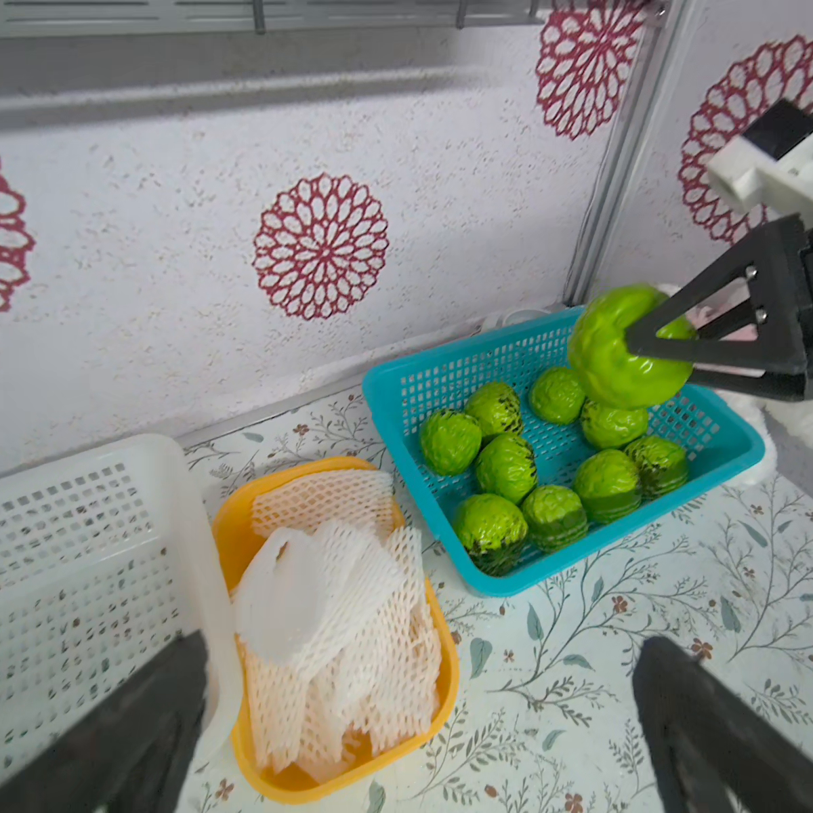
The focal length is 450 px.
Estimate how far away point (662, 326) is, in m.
0.24
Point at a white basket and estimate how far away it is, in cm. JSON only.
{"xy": [36, 580], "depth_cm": 41.5}
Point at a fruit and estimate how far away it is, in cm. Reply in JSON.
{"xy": [452, 430], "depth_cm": 49.4}
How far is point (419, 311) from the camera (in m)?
0.66
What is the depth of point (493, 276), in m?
0.70
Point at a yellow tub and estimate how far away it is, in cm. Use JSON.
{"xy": [289, 786], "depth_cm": 29.2}
